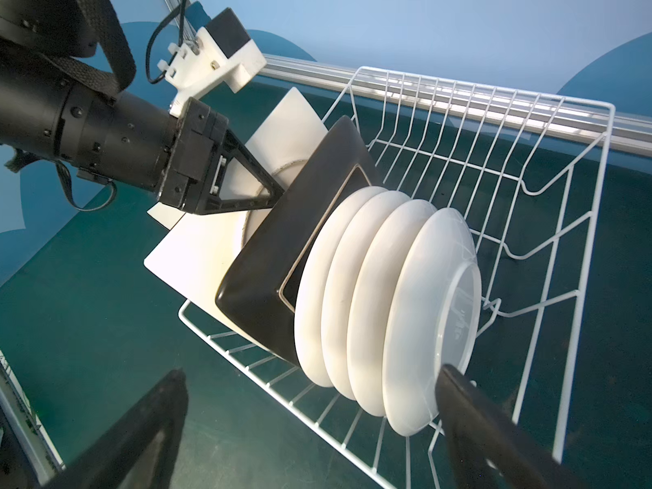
Tell me which of pixel (x=205, y=352) and the racked cream plate at (x=289, y=126) is more distant from the lens.
Answer:
pixel (x=205, y=352)
From this vantage point, how far off is pixel (x=455, y=335) in cm?
Answer:
24.6
Let me know the depth of the black square plate at (x=272, y=271). I need it in cm.
Answer:
20.9
What is the distance between the camera and the round white plates at (x=377, y=296) in cm?
Answer:
21.3
